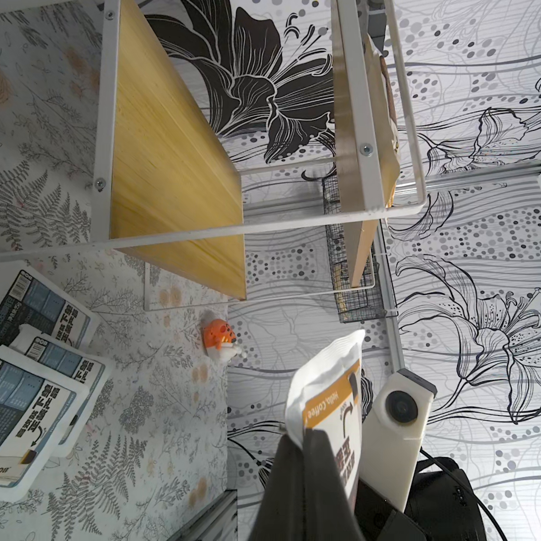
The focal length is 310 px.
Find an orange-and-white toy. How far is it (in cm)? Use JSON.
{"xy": [220, 339], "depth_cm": 66.0}
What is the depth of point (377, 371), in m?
0.813
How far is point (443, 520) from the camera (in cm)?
24.4
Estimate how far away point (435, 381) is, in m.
0.787
